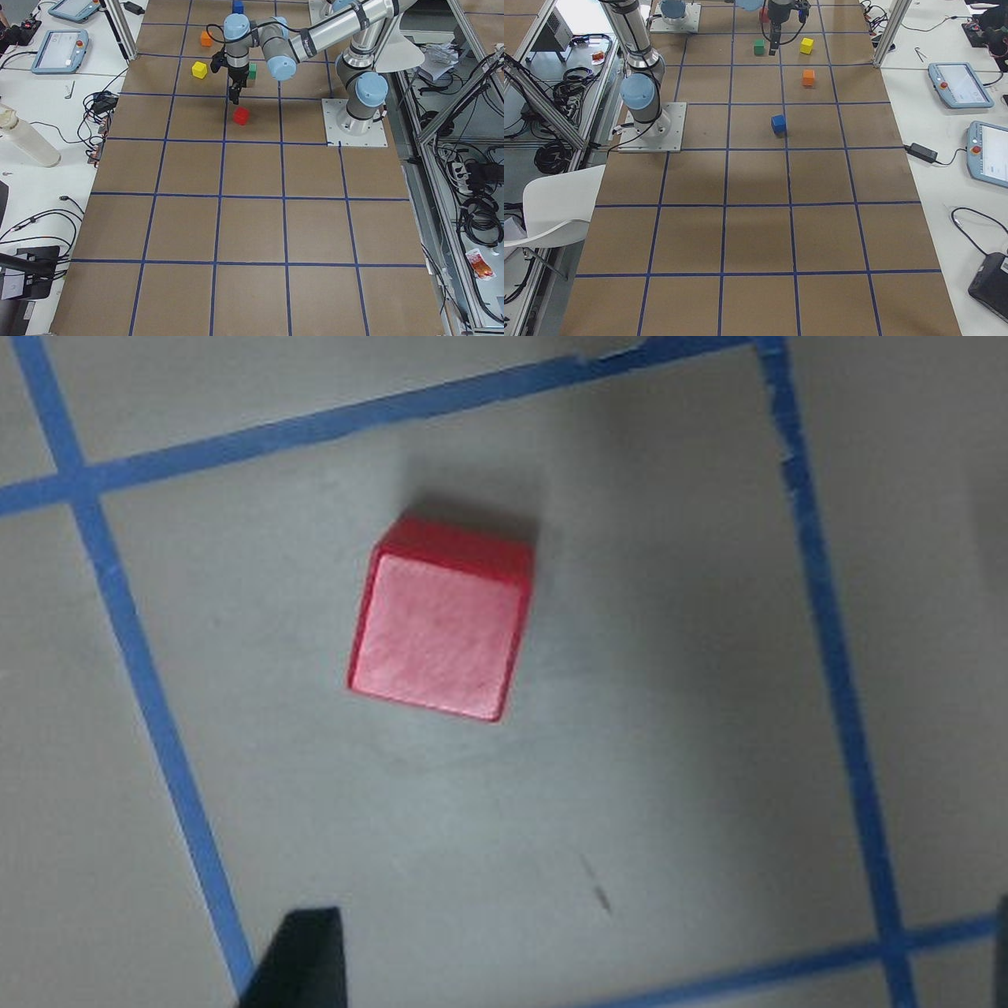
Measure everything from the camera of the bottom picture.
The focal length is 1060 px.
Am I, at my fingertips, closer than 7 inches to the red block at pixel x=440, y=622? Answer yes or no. Yes.
